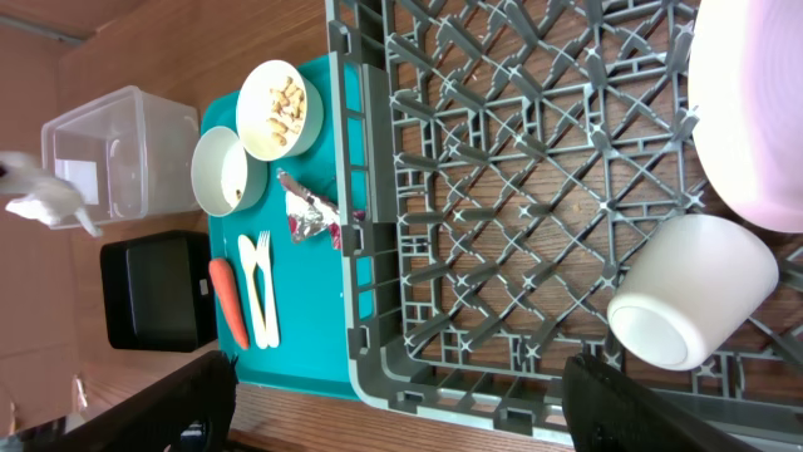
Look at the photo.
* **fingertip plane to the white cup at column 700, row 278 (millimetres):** 132
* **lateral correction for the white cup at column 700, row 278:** right
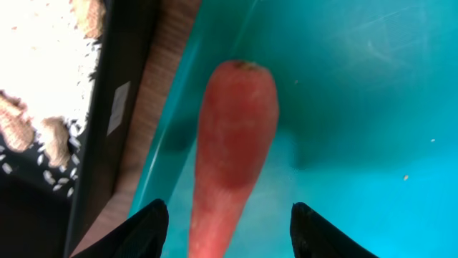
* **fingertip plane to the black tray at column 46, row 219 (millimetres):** 29
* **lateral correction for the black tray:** left
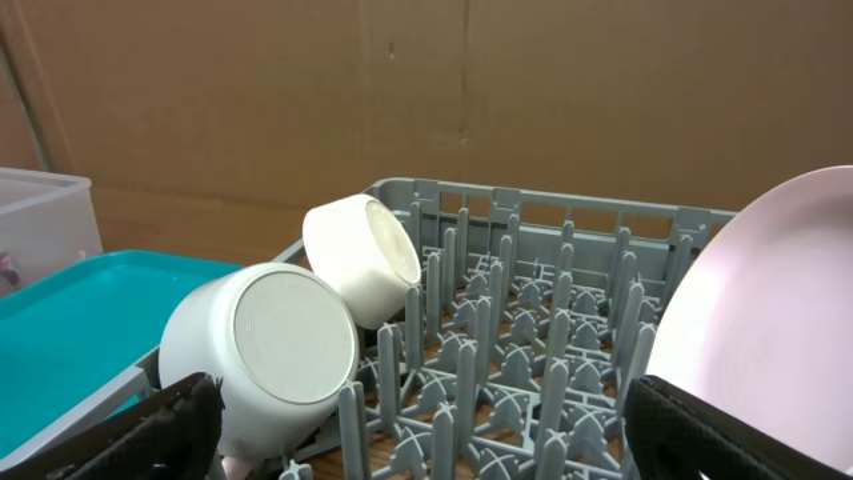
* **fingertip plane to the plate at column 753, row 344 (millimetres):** 128
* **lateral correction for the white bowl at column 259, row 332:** left
